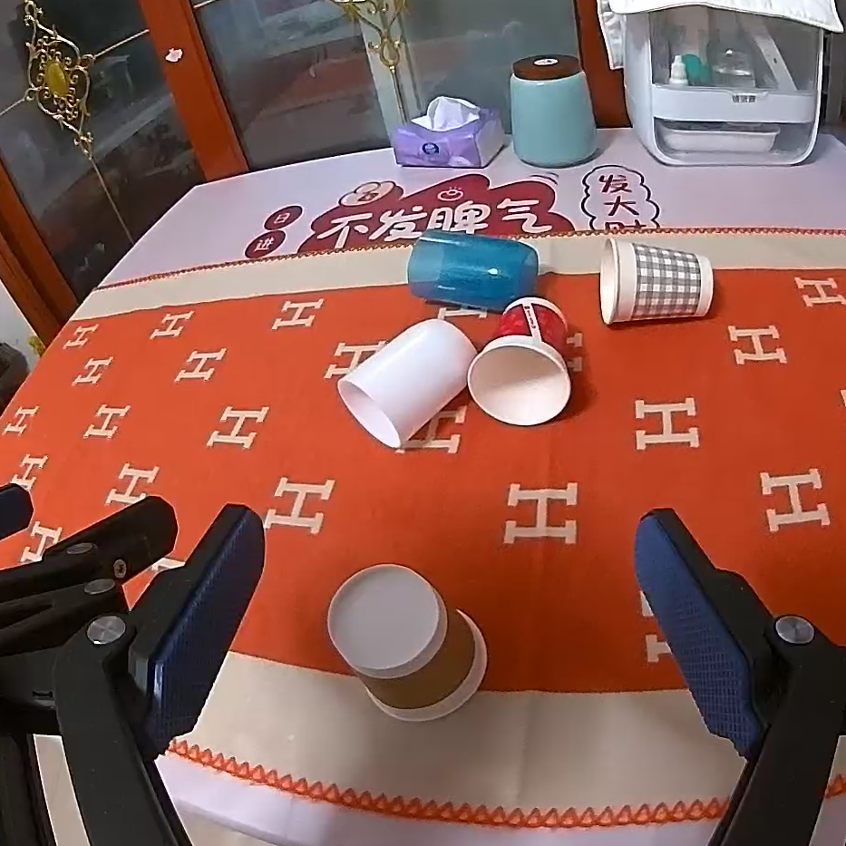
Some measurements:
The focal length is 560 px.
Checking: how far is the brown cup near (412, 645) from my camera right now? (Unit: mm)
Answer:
I'd say 232 millimeters.
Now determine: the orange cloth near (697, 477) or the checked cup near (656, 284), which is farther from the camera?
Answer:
I think the checked cup.
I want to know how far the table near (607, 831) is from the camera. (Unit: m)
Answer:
That's 0.209 meters.
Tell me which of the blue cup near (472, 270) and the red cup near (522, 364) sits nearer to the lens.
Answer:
the red cup
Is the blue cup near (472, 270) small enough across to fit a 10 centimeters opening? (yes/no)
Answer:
yes
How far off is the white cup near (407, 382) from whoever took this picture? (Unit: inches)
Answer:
It's 15.8 inches away.
